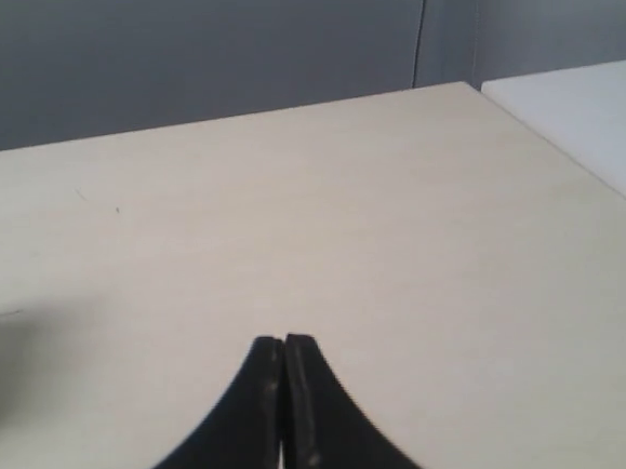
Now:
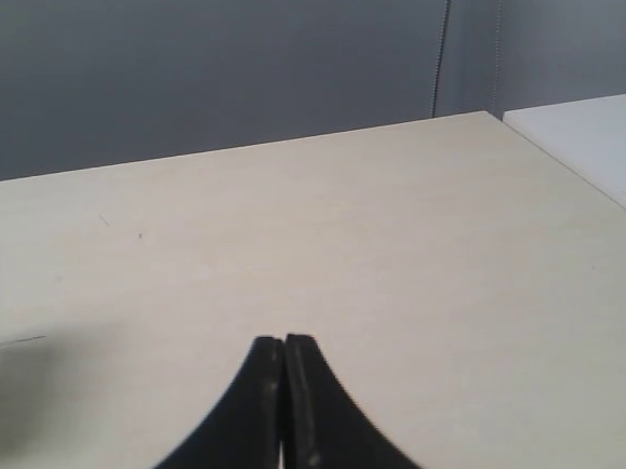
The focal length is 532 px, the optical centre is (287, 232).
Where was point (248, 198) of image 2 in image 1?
[226, 171]
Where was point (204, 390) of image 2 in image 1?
[183, 362]
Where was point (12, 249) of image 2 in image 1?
out of view
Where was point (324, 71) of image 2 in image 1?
[305, 41]
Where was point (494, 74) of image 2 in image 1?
[475, 43]
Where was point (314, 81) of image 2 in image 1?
[294, 51]
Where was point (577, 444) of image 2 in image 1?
[543, 407]
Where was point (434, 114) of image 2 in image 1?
[414, 83]
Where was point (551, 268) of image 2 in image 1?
[524, 238]
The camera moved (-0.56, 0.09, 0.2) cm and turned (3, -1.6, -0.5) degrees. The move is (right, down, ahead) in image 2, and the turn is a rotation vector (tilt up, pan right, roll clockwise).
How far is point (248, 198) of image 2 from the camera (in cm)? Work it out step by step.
Same point in image 1: (226, 171)
Lens distortion: small
Without the rotation = (226, 171) rotated by (-3, 1.6, 0.5) degrees = (242, 199)
Disparity in x = 242 - 248 = -6 px, too small to triangulate
Depth ≈ 56.7 cm
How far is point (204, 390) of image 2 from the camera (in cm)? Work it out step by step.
Same point in image 1: (183, 362)
Lens distortion: small
Without the rotation = (183, 362) rotated by (-3, 1.6, 0.5) degrees = (196, 390)
Disparity in x = 196 - 204 = -8 px, too small to triangulate
Depth ≈ 35.3 cm
